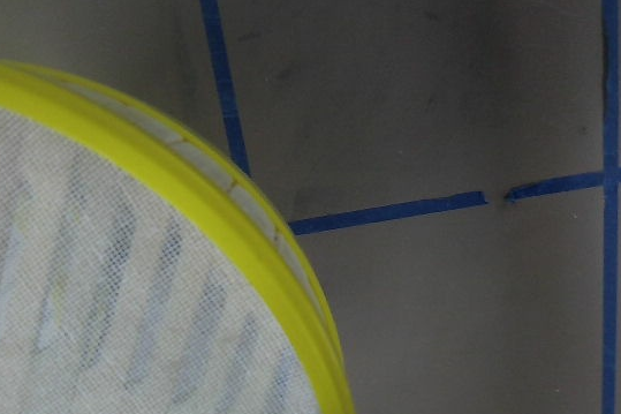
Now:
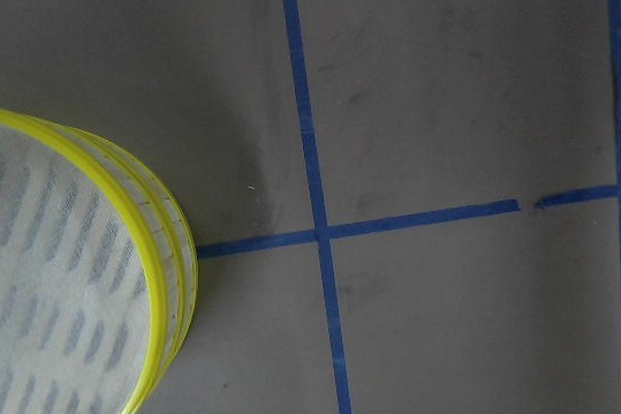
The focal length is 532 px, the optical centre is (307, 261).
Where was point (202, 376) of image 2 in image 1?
hidden
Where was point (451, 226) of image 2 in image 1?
[404, 223]
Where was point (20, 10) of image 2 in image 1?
out of view
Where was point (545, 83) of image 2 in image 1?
[519, 50]
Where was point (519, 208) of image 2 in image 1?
[485, 201]
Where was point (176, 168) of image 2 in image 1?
hidden
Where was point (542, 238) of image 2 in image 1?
[512, 235]
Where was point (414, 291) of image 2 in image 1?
[363, 296]
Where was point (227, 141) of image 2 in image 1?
hidden
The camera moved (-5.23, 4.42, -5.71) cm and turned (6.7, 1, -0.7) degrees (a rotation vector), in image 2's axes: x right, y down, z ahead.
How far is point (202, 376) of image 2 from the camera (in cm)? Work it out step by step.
Match in image 1: hidden, so can't triangulate
Depth by eye ≈ 42.2 cm
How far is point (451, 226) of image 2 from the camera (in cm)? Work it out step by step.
Match in image 1: (404, 223)
Lens distortion: small
Corrected for the turn = (404, 223) rotated by (-6.7, -1, 0.7) degrees = (394, 286)
Shift in y = 286 − 226 = 60 px
Pixels from centre = 286 − 261 = 25 px
Depth = (focal length × move down − pixels from centre × move ahead) ÷ shift = (532 × 4.42 − 25 × (-5.71)) ÷ 60 = (2351.44 − (-142.75)) ÷ 60 = 2494.19 ÷ 60 = 41.6 cm
